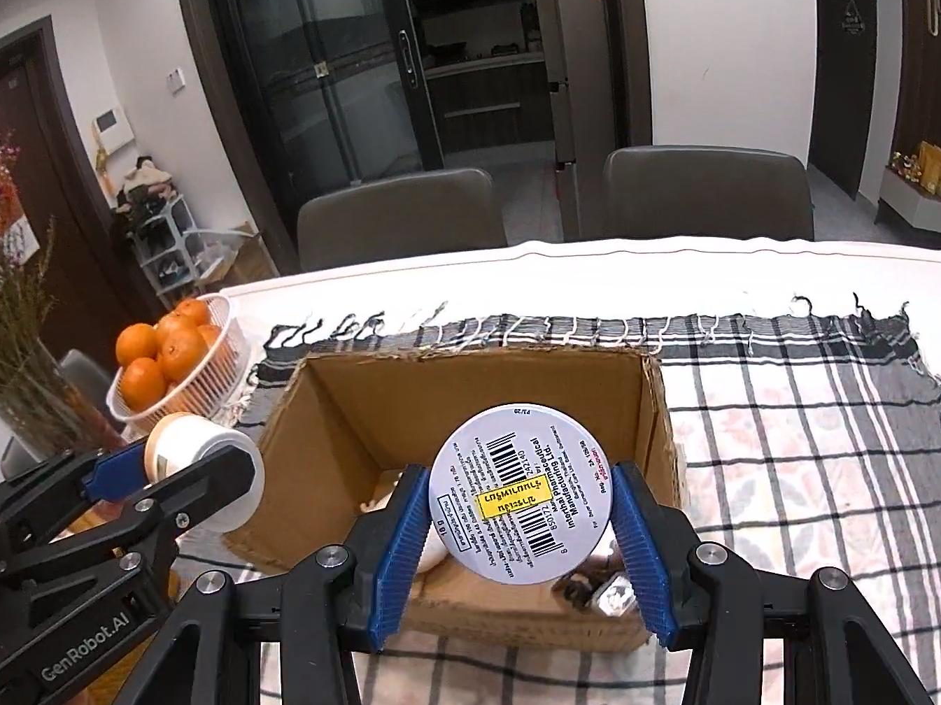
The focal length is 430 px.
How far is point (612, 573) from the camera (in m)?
0.264
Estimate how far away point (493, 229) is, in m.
0.625
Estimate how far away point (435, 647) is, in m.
0.261
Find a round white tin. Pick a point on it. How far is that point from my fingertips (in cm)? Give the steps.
Where the fingertips would meet: pixel (522, 480), depth ≈ 12.9 cm
Round white tin: pixel (523, 503), depth ≈ 10.1 cm
Forward = object depth - fingertip depth = 10.1 - 12.9 = -2.8 cm
Right of the fingertips ≈ 0.0 cm
Down from the fingertips ≈ -0.2 cm
Distance = √(forward² + right² + down²) = √((-2.8)² + 0.0² + (-0.2)²) = 2.8 cm
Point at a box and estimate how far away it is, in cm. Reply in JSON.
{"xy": [485, 384], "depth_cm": 27.0}
